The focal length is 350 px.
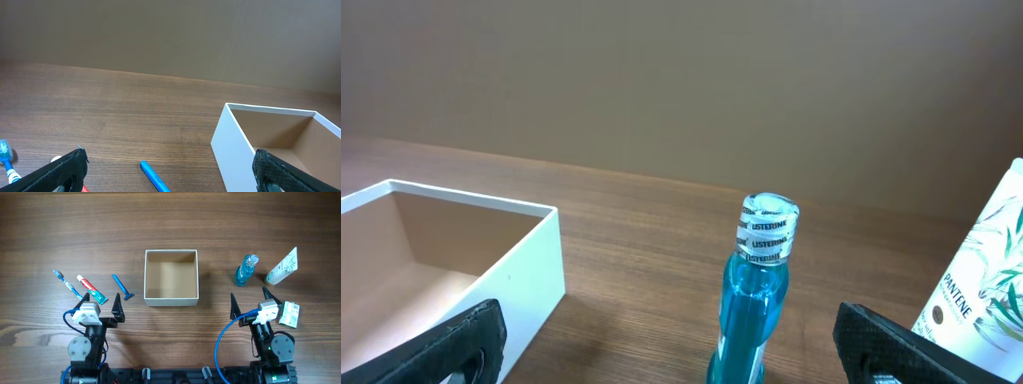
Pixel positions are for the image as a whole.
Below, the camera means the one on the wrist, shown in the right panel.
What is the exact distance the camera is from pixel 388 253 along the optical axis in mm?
346

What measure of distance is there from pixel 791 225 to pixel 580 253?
0.304m

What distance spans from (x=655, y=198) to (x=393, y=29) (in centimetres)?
56.6

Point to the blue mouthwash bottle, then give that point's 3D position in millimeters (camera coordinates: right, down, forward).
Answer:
[755,294], at (42, 56, 187)

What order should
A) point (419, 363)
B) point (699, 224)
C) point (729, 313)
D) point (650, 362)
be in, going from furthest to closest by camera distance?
point (699, 224), point (650, 362), point (729, 313), point (419, 363)

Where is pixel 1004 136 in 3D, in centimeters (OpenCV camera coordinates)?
(48.8, -8.2, 51.2)

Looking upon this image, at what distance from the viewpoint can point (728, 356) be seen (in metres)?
0.207

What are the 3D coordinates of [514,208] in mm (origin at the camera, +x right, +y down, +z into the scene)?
(-153, 16, 319)

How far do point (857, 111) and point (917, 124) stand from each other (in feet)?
0.300

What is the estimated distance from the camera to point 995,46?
0.467 meters

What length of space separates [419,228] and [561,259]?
155 millimetres

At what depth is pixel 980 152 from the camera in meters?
0.528

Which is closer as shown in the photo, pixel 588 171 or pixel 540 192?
pixel 540 192

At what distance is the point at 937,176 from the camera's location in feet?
1.820

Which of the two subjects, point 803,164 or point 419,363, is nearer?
point 419,363

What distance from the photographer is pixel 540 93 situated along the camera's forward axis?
61.8 cm

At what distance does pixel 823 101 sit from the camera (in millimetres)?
536

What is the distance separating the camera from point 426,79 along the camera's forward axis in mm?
647
